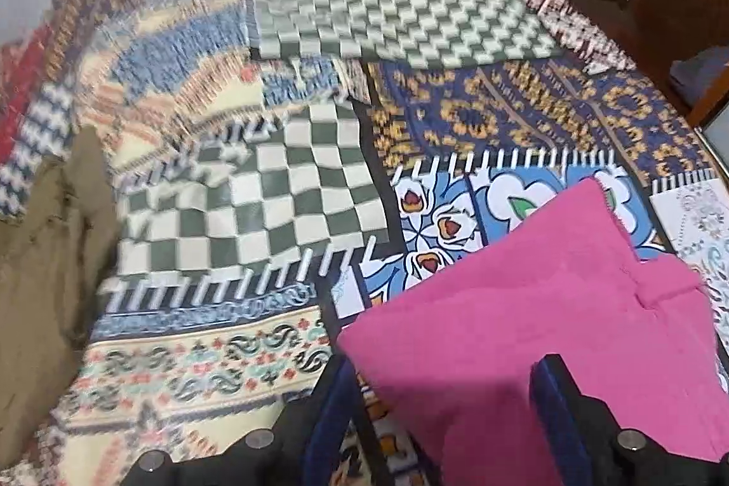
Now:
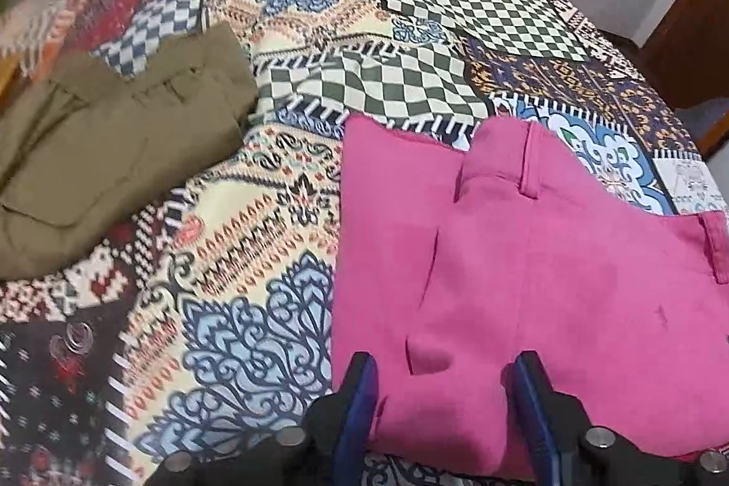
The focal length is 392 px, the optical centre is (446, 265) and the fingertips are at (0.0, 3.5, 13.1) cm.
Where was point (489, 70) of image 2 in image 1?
[402, 118]
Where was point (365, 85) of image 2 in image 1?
[209, 220]
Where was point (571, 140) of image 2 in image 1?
[526, 211]
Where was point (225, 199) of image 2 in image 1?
[80, 457]
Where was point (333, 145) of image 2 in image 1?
[173, 345]
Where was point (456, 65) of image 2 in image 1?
[347, 130]
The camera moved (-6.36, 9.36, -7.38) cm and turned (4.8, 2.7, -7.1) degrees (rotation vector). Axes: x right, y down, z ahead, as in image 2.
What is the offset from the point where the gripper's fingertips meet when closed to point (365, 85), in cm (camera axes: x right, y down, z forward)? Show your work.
Same point in image 1: (209, 220)
Lens distortion: too large to triangulate
Depth by eye ≈ 22.9 cm
Right of the camera ≈ -5.2 cm
Down from the camera ≈ -11.5 cm
From the fingertips = (right, down, depth) - fingertips = (-5.2, -11.5, 22.9) - (0.0, 3.5, 13.1) = (-5.2, -15.0, 9.8) cm
Is that point where the fingertips would close? no
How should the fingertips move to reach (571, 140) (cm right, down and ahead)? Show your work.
Same point in image 1: (526, 211)
Lens distortion: too large to triangulate
Depth by eye ≈ 29.0 cm
Right of the camera ≈ 10.0 cm
Down from the camera ≈ -10.0 cm
From the fingertips = (right, down, depth) - fingertips = (10.0, -10.0, 29.0) - (0.0, 3.5, 13.1) = (10.0, -13.5, 15.9) cm
Is that point where the fingertips would close? no
